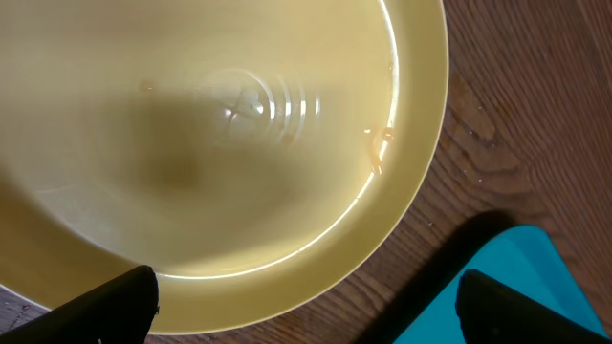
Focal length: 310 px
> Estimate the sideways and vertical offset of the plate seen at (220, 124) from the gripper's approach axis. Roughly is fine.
left by 0.04 m, up by 0.03 m
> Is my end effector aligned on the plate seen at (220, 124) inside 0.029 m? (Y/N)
N
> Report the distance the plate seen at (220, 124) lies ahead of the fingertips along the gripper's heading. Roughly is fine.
0.06 m
